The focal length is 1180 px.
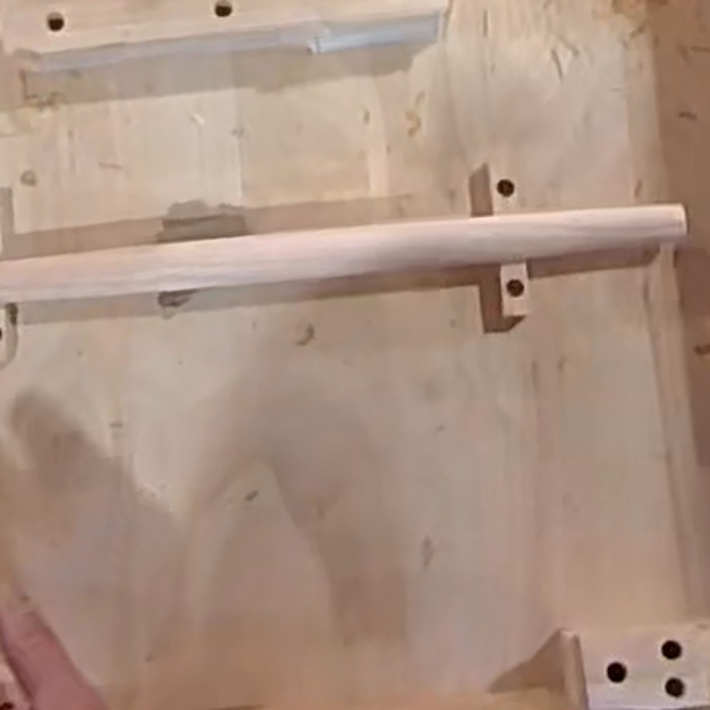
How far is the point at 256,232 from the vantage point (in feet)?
2.031

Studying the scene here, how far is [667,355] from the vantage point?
2.047 feet

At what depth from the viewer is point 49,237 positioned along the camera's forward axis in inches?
24.44

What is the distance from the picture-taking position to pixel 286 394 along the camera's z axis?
0.619 m

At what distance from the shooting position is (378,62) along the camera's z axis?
0.620 metres

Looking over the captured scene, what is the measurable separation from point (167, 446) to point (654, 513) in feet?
0.836

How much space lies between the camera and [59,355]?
62.4cm

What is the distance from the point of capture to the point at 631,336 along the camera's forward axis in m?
0.624

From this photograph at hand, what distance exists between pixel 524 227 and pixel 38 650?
312 millimetres

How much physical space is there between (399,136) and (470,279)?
0.085m

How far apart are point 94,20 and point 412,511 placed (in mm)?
303

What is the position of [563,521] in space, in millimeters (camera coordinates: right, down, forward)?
(108, 86, 628)

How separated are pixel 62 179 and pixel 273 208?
0.118 meters

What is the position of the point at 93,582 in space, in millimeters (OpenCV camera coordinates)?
(-138, 120, 625)

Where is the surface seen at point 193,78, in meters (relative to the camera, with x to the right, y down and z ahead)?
(-0.086, -0.148, 0.619)

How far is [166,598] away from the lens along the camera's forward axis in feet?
2.053

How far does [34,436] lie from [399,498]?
19.7 centimetres

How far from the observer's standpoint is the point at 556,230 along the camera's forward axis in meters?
0.610
